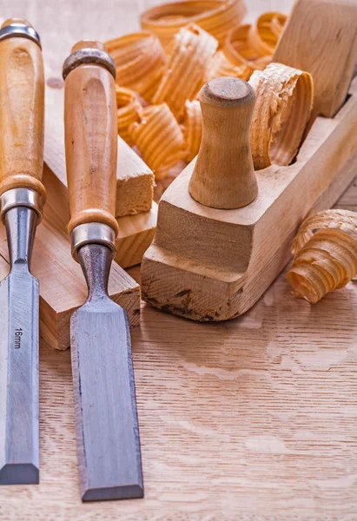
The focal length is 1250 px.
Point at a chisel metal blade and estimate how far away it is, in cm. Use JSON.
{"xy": [103, 390], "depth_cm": 57.9}
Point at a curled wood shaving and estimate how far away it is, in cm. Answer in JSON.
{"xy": [279, 114], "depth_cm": 67.3}
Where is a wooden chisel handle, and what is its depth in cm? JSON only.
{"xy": [91, 137], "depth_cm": 65.4}
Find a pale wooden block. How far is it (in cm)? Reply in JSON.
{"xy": [126, 161], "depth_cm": 69.3}
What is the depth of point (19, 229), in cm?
63.7
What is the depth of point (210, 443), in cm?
59.5
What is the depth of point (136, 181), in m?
0.683
